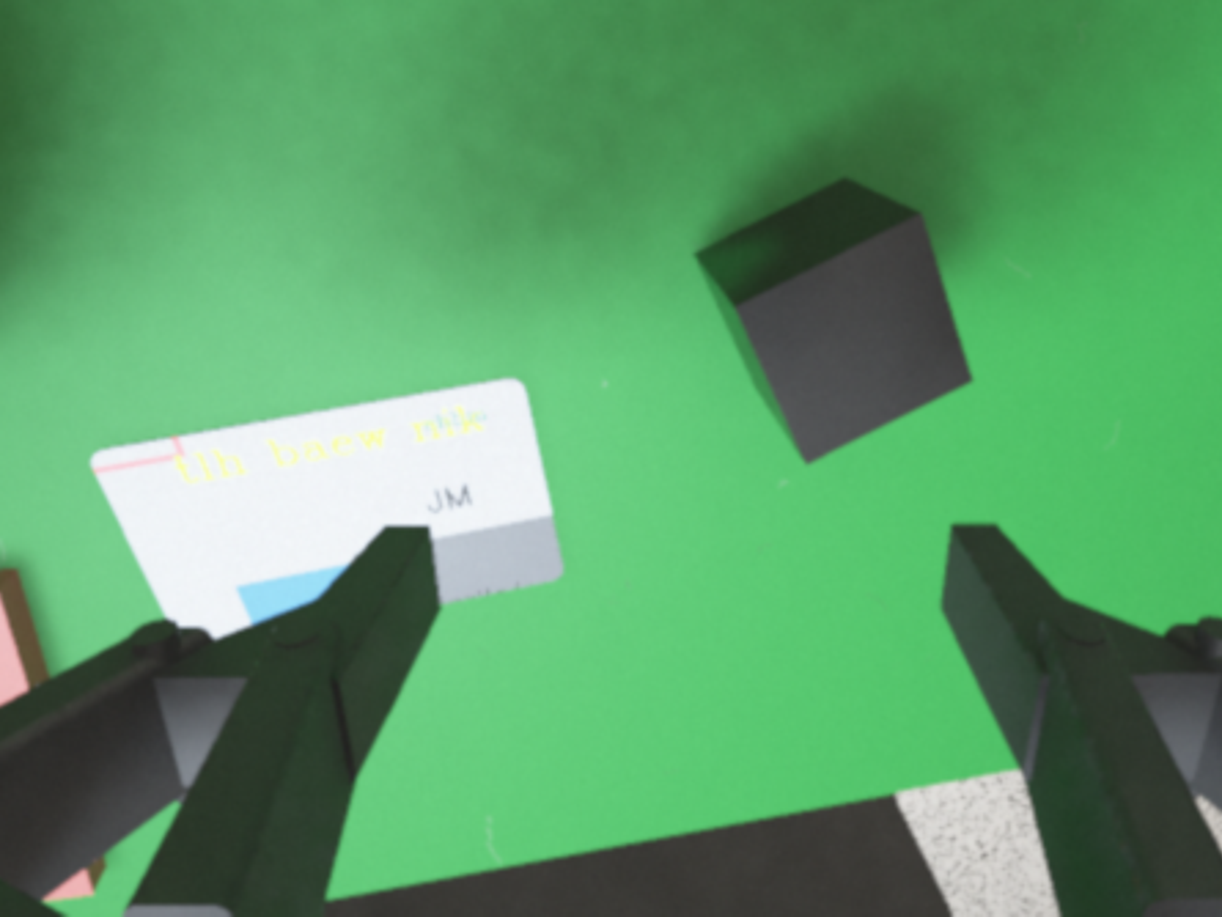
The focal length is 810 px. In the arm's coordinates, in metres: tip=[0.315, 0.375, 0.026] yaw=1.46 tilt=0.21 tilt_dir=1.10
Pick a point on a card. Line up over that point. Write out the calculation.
Card: pixel (328, 492)
Going straight down, the gripper lands at: (628, 375)
Offset right in the picture: about -0.066 m
Offset up in the picture: about -0.022 m
Picture right, in the arm's axes = (cos(yaw), sin(yaw)) = (cos(1.46), sin(1.46)) = (0.111, 0.994)
Picture up, in the arm's axes = (-sin(yaw), cos(yaw)) = (-0.994, 0.111)
Move = offset right * picture right + offset up * picture up = -0.066 * (0.111, 0.994) + (-0.022) * (-0.994, 0.111) = (0.015, -0.068) m
Goal = tip + move = (0.315, 0.375) + (0.015, -0.068) = (0.330, 0.307) m
Length of the move = sqrt(0.015^2 + (-0.068)^2) = 0.070 m
Lined up before the move (within 0.02 m)? 0.070 >= 0.02, so no
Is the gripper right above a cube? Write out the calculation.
Cube: pixel (838, 314)
Going straight down, the gripper lands at: (628, 375)
Offset right in the picture: about 0.034 m
Offset up in the picture: about 0.024 m
Picture right, in the arm's axes = (cos(yaw), sin(yaw)) = (cos(1.46), sin(1.46)) = (0.111, 0.994)
Picture up, in the arm's axes = (-sin(yaw), cos(yaw)) = (-0.994, 0.111)
Move = offset right * picture right + offset up * picture up = 0.034 * (0.111, 0.994) + 0.024 * (-0.994, 0.111) = (-0.020, 0.036) m
Goal = tip + move = (0.315, 0.375) + (-0.020, 0.036) = (0.295, 0.411) m
Length of the move = sqrt((-0.020)^2 + 0.036^2) = 0.041 m
Lined up (within 0.02 m)? 0.041 >= 0.02, so no
